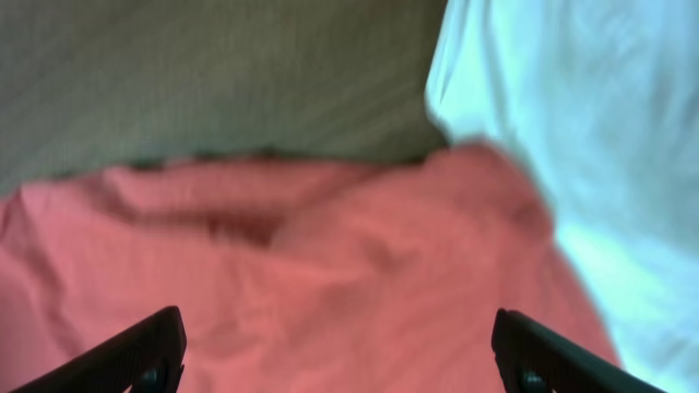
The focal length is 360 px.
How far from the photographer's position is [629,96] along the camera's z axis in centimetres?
15.8

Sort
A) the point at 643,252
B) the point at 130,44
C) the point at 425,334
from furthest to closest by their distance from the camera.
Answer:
the point at 130,44 > the point at 425,334 > the point at 643,252

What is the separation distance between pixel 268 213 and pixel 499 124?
134 mm

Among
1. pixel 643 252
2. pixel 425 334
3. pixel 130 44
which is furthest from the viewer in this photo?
pixel 130 44

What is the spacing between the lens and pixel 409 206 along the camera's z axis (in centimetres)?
19.1

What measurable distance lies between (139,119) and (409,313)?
20.4cm

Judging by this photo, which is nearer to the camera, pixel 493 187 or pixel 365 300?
pixel 493 187

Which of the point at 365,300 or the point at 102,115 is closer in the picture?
the point at 365,300

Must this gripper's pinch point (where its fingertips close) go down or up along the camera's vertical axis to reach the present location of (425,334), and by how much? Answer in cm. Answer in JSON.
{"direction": "down", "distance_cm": 4.3}

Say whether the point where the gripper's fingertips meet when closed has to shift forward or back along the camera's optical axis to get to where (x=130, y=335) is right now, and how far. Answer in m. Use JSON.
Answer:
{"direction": "back", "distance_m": 0.022}

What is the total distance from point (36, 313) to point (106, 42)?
0.208m

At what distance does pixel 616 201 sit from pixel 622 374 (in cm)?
13.2

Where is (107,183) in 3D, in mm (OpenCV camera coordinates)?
(-160, -8, 236)

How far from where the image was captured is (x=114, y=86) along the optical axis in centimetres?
22.6

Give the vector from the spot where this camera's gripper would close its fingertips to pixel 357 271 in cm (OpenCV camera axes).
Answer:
(0.7, 0.8, 10.7)

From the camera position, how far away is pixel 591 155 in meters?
0.164

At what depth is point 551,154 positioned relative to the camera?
16.7 centimetres

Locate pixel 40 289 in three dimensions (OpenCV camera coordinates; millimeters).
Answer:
(-227, 70, 261)

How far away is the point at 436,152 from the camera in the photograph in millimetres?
184

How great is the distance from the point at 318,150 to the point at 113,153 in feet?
0.467

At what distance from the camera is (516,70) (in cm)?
16.5

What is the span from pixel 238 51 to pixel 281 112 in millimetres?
44

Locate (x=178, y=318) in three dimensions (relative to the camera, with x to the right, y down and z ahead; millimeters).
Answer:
(-44, 32, 92)

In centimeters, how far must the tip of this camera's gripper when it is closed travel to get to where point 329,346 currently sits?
12.9

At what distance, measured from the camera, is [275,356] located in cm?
22.0

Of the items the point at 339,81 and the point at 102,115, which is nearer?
the point at 339,81

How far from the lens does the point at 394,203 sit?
0.192 meters
